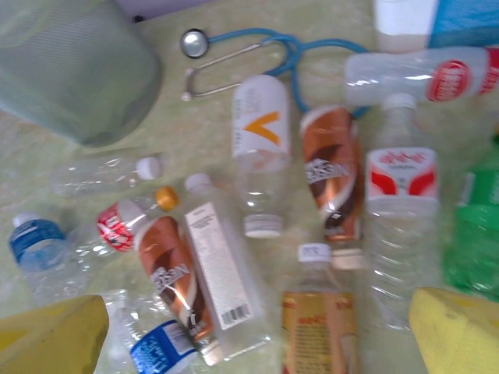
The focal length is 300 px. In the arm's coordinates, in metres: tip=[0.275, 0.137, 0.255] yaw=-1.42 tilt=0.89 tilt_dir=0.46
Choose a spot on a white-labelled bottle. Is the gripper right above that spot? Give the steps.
White-labelled bottle: pixel (437, 74)
Going straight down, the gripper lands at: (336, 310)
Offset right in the image ≈ 0.124 m
Offset up in the image ≈ 0.212 m
Image right, in the arm's axes = (cos(yaw), sin(yaw)) = (cos(-1.42), sin(-1.42)) = (0.150, -0.989)
Image up, in the arm's axes = (-sin(yaw), cos(yaw)) = (0.989, 0.150)
Move = offset right · image right + offset up · image up = 0.124 · (0.150, -0.989) + 0.212 · (0.989, 0.150) = (0.228, -0.091) m
Target = tip + move = (0.275, 0.137) + (0.228, -0.091) = (0.503, 0.046) m
Distance to move = √(0.228² + (-0.091)²) = 0.245 m
Lined up (within 0.02 m)? 0.245 ≥ 0.02, so no
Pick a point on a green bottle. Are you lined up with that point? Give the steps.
Green bottle: pixel (472, 257)
Going straight down, the gripper lands at: (336, 310)
Offset right in the image ≈ 0.109 m
Offset up in the image ≈ 0.036 m
Image right, in the arm's axes = (cos(yaw), sin(yaw)) = (cos(-1.42), sin(-1.42)) = (0.150, -0.989)
Image up, in the arm's axes = (-sin(yaw), cos(yaw)) = (0.989, 0.150)
Move = offset right · image right + offset up · image up = 0.109 · (0.150, -0.989) + 0.036 · (0.989, 0.150) = (0.052, -0.102) m
Target = tip + move = (0.275, 0.137) + (0.052, -0.102) = (0.327, 0.035) m
Distance to move = √(0.052² + (-0.102)²) = 0.114 m
Lined up (within 0.02 m)? 0.114 ≥ 0.02, so no
